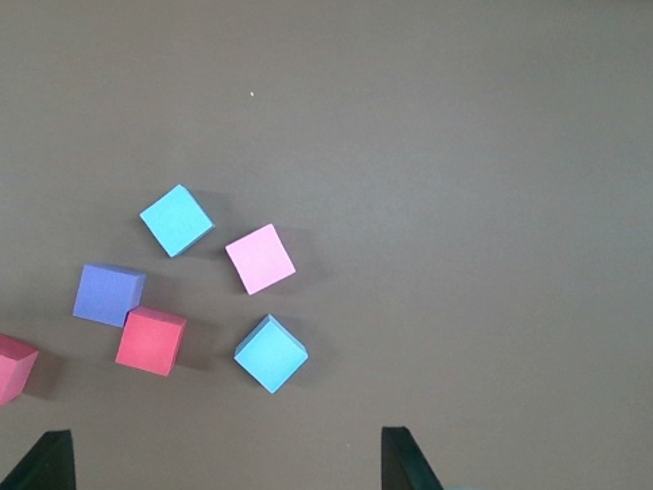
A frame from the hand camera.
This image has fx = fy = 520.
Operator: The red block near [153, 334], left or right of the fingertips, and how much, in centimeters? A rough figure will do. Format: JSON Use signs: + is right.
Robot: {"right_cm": -11}
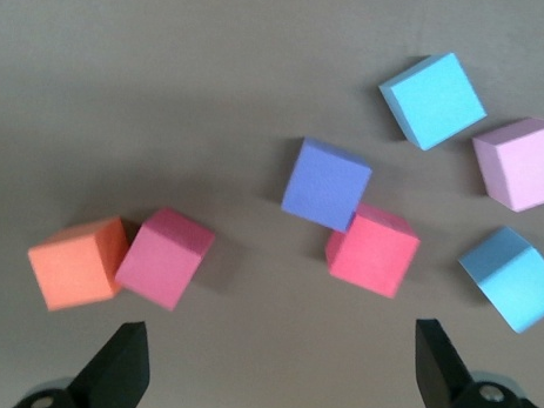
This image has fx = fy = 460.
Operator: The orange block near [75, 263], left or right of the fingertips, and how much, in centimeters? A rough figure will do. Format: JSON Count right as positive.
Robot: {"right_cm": -20}
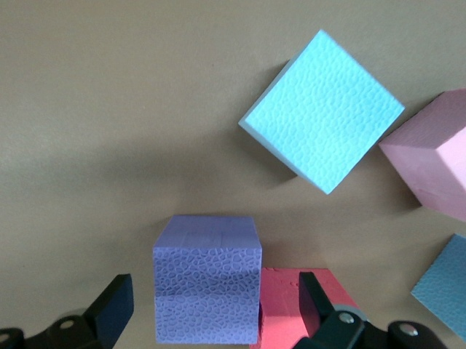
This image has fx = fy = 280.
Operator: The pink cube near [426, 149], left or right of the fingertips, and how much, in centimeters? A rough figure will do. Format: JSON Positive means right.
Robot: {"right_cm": 12}
